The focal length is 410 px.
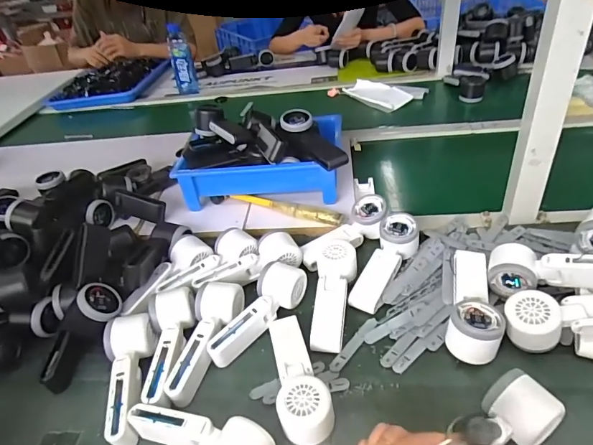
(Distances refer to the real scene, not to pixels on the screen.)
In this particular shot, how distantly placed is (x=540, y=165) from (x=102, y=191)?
2.497ft

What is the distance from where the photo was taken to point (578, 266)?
1.623 feet

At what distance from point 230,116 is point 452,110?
67.9cm

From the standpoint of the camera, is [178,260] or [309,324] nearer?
[309,324]

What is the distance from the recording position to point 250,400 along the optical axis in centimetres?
48.5

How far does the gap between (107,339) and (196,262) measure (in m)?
0.17

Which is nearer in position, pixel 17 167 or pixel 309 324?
pixel 309 324

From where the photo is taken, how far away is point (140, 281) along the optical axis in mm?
596

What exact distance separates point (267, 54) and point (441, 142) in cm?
71.8

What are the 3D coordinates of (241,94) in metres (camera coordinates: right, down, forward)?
(-0.176, -0.410, 1.297)

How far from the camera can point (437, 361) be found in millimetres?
495

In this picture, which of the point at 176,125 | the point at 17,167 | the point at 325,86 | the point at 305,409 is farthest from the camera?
the point at 176,125

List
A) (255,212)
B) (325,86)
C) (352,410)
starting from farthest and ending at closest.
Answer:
(325,86)
(255,212)
(352,410)

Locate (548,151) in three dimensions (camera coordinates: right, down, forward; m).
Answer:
(0.355, -0.100, 0.570)

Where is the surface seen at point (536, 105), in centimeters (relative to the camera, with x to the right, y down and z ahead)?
(32.0, -15.6, 54.0)

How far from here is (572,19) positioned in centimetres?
46.7

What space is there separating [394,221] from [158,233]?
38.7 cm

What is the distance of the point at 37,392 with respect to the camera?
53.4cm

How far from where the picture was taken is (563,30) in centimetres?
47.7

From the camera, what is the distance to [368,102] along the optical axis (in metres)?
1.11

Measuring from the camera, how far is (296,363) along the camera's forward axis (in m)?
0.48

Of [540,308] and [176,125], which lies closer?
[540,308]

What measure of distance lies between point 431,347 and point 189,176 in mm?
497
